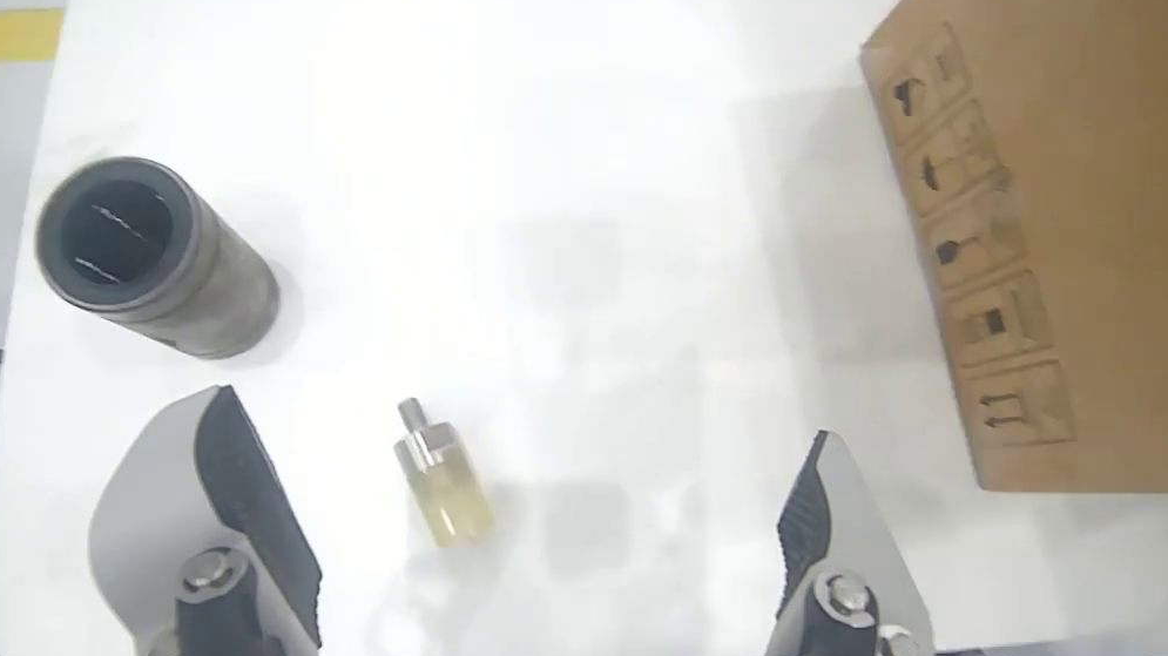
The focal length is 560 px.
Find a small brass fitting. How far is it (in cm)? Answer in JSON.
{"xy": [443, 487], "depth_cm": 21.7}
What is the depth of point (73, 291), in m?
0.163
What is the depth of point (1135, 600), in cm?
26.4
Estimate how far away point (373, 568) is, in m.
0.229
